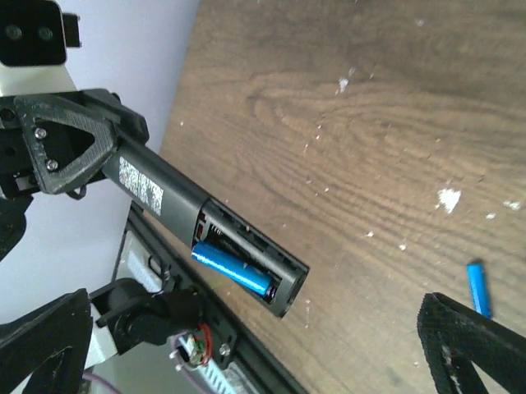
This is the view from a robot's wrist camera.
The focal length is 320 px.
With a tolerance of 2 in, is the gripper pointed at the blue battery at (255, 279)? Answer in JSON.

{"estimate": true}

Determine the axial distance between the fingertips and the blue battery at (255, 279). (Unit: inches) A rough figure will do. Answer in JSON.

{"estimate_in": 2}

